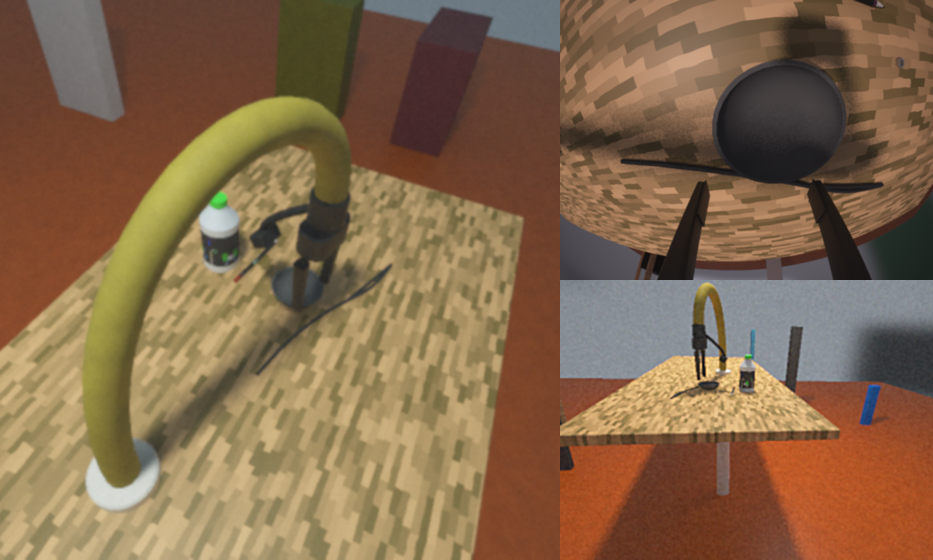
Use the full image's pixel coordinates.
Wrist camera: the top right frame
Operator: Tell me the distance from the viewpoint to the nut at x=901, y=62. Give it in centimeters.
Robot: ~8.9 cm
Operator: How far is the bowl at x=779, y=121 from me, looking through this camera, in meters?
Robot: ~0.123 m
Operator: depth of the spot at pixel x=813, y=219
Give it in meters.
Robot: ~0.211 m
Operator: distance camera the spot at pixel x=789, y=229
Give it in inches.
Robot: ~8.8 in
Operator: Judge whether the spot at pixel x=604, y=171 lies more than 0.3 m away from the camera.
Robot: no
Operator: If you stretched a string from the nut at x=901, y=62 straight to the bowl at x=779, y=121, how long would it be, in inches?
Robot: ~5.6 in
